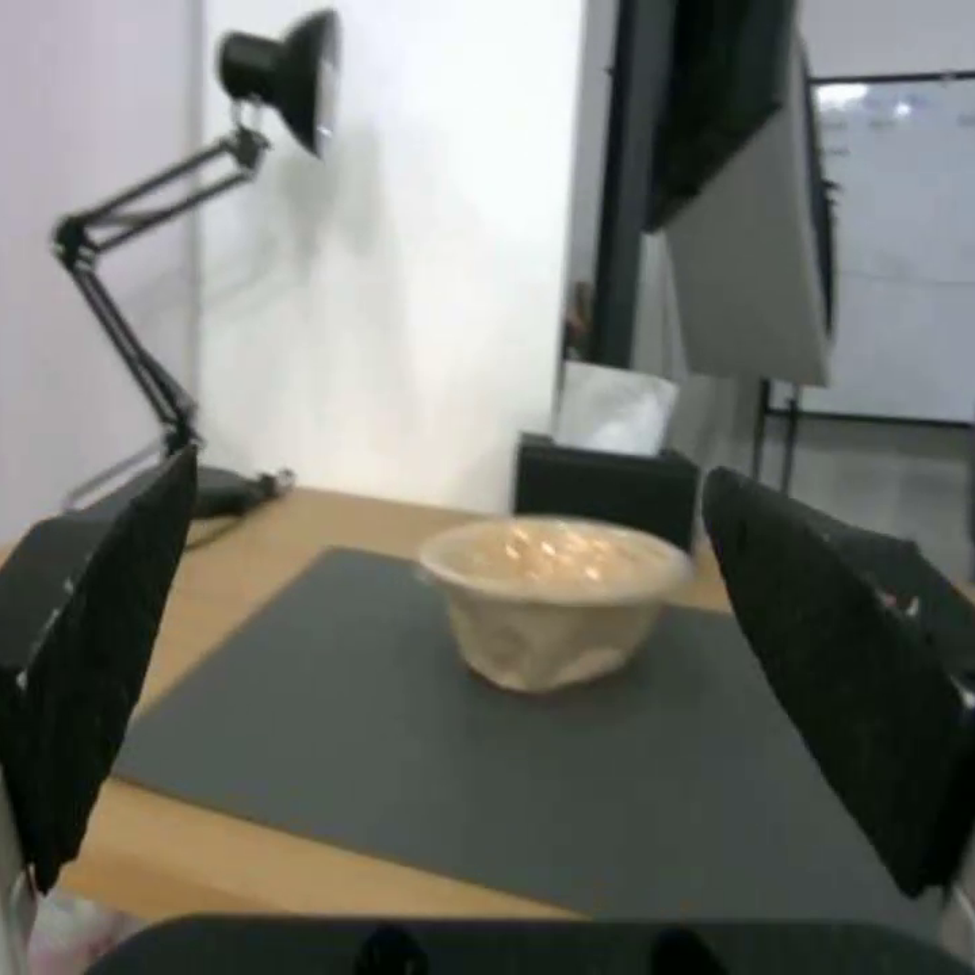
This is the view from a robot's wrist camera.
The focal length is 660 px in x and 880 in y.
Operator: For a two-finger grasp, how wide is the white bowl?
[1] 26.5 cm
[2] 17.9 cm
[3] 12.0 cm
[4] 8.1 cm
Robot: [3]
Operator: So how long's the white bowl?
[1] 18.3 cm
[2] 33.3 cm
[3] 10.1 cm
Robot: [1]
